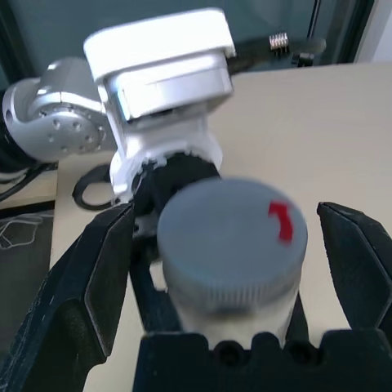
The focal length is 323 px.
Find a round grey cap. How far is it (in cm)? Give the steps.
Location: (232, 236)
Edges: (158, 244), (305, 244)
Size in pixels = 305 - 158 = 147 px
Actual size ~ 4.8 cm
Depth = focal length * actual size / size in pixels = 323 * 4.8 / 147 = 10.5 cm
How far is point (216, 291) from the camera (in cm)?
9.7
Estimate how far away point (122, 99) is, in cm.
12.0
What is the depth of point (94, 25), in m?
1.031
